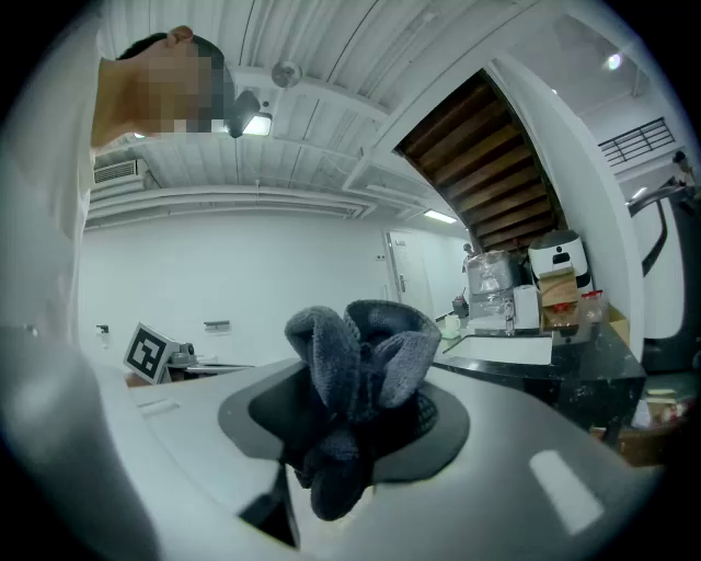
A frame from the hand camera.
**Estimate depth: the spot at pixel x=216, y=164.
a: 1.45 meters
b: 0.91 meters**
a

**Estimate depth: the spot at pixel x=296, y=260.
a: 2.27 meters
b: 1.56 meters**
a

**Estimate depth: the spot at pixel x=251, y=179.
a: 1.05 meters
b: 1.88 meters**
b

**Estimate depth: the spot at pixel x=471, y=288.
a: 0.41 meters
b: 1.66 meters
c: 1.04 meters
d: 0.65 meters**
b

**Estimate depth: the spot at pixel x=355, y=207.
a: 1.58 meters
b: 2.52 meters**
b

**Estimate depth: the spot at pixel x=495, y=295.
a: 1.41 meters
b: 2.24 meters
c: 0.88 meters**
a

**Please determine how far apart the spot at pixel x=251, y=179 and the spot at pixel x=398, y=228 are.
a: 1.66 meters
b: 2.84 meters**
b

**Under 5 meters from the camera, the spot at pixel x=398, y=228?
a: No
b: Yes**
b

